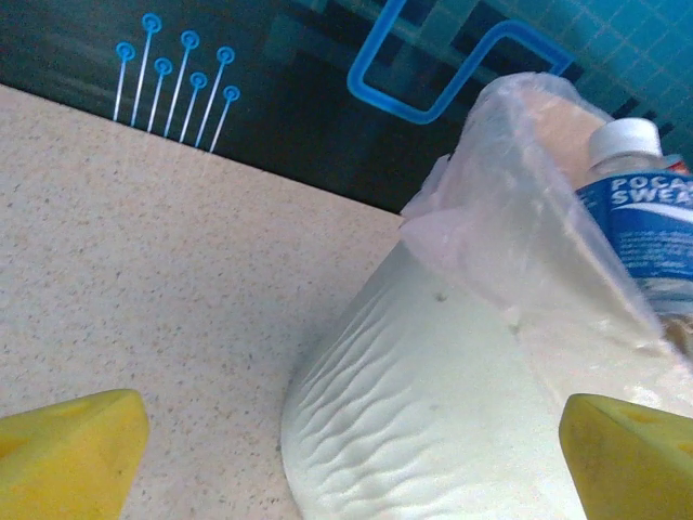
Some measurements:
- How far forward along the gripper's axis does the blue-labelled bottle at pixel [644, 217] sit relative to the gripper's fingertips? Tell me briefly.
- About 9.1cm.
- Identify whether the end effector should move up or down in the wrist image to point at the blue-labelled bottle at pixel [644, 217]. Answer in a sentence.
- Shift up.
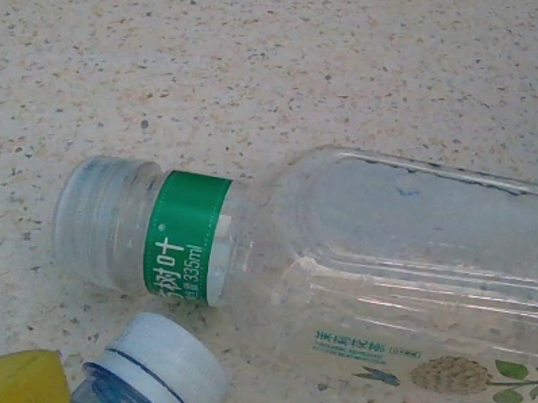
- How far forward along the gripper's axis does the white-cap bottle at pixel [148, 399] sit relative to the gripper's fingertips? Tell me briefly.
- About 1.6cm.
- Identify whether the end effector should move up or down in the wrist image to point at the white-cap bottle at pixel [148, 399]. Answer in a sentence.
- Shift down.
